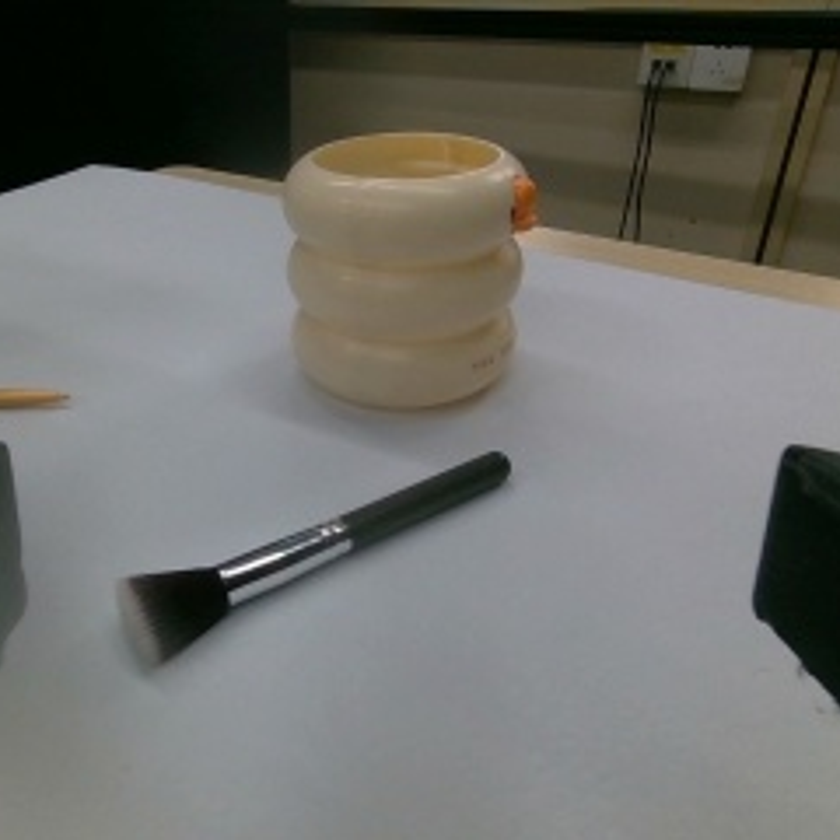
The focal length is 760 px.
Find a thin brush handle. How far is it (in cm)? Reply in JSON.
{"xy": [253, 572], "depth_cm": 23.6}
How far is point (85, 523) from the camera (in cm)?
27.6
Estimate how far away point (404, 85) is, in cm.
162.4
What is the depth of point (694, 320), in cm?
39.2
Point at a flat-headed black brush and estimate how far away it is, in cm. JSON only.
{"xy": [176, 603], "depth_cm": 22.1}
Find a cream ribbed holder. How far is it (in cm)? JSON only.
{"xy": [407, 204], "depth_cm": 27.9}
